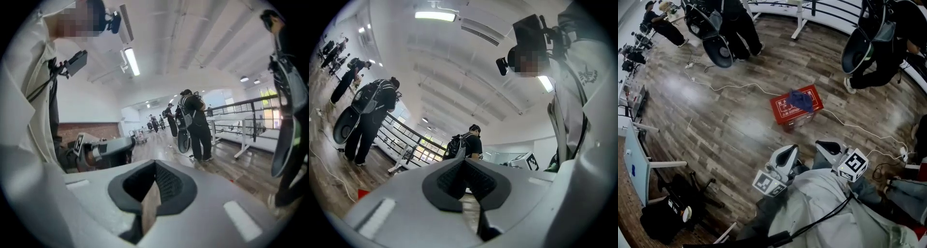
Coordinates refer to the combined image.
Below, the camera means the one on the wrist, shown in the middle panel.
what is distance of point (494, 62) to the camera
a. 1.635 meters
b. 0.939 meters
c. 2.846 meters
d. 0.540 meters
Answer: a
